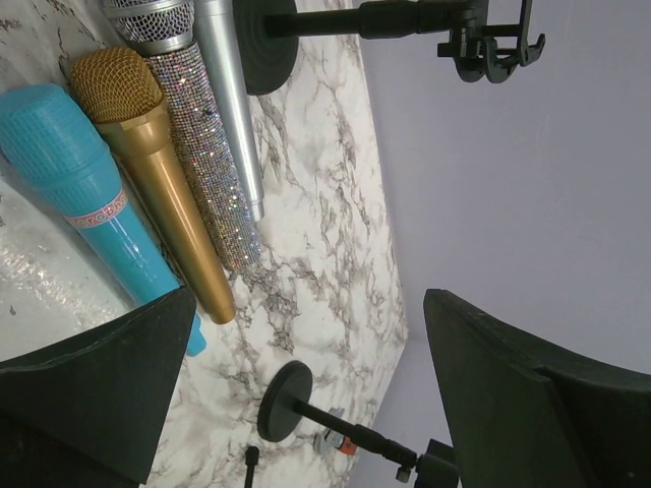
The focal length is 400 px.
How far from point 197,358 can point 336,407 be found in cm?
42.5

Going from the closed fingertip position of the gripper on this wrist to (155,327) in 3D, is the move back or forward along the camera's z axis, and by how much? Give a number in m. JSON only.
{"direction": "back", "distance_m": 0.035}

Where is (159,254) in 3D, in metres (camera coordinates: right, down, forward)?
(-0.117, 0.004, 0.275)

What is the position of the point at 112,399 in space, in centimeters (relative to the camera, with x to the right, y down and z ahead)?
(-5.0, 3.5, 9.1)

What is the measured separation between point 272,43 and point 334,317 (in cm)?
41.4

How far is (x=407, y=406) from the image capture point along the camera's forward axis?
1036 mm

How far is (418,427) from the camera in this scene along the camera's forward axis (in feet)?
3.28

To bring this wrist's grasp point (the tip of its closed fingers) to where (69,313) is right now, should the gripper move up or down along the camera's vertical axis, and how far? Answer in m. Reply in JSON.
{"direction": "down", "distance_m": 0.024}

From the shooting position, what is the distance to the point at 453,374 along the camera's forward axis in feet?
0.38

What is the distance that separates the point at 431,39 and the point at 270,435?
1.763 ft

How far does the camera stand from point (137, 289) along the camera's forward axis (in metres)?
0.27

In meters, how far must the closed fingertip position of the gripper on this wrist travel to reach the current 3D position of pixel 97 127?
0.17

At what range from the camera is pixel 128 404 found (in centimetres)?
9.8

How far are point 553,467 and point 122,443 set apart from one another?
94 mm

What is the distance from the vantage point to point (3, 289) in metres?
0.22

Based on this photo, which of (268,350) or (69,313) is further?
(268,350)

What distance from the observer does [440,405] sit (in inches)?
40.21

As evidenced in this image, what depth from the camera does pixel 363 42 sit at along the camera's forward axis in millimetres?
523

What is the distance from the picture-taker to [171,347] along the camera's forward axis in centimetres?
12.6

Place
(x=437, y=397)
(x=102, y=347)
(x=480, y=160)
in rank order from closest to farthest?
(x=102, y=347)
(x=480, y=160)
(x=437, y=397)

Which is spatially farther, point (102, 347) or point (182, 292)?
point (182, 292)

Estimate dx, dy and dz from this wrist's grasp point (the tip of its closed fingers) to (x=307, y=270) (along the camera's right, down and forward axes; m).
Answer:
(-0.021, 0.010, 0.378)

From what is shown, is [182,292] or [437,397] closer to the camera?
[182,292]

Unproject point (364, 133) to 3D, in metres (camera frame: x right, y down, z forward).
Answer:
(0.054, -0.170, 0.587)

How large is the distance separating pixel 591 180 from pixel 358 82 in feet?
1.11

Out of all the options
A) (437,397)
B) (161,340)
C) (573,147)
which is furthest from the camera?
(437,397)

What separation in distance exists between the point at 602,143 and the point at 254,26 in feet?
1.42
